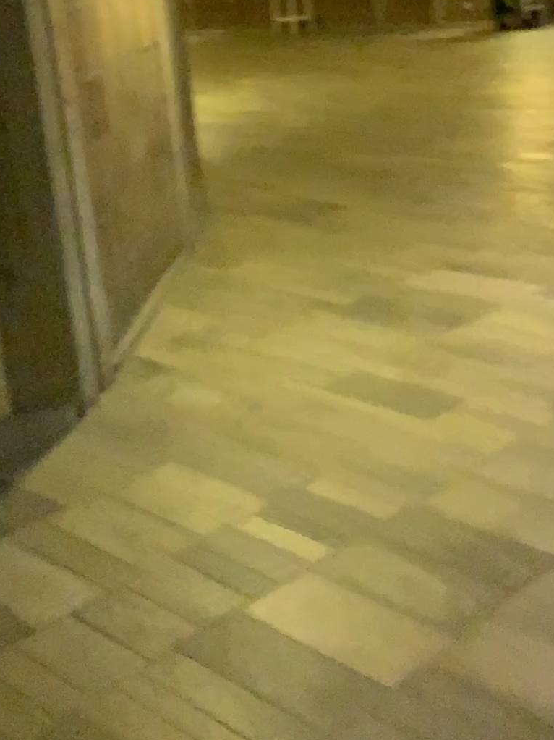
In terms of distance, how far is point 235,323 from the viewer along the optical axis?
184 inches

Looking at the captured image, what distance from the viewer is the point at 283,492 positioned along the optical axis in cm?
324

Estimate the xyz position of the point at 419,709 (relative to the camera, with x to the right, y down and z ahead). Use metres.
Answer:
(0.28, 0.65, 2.31)

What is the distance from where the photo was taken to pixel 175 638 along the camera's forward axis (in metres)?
2.60

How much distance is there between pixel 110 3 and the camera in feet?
14.1

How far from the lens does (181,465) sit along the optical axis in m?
3.47

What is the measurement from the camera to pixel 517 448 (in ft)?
11.1

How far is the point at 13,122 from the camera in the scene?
3.53 meters

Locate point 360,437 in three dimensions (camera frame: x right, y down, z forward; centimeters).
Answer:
(25, 20, 355)

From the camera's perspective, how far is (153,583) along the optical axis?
283cm

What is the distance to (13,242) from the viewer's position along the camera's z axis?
366 cm
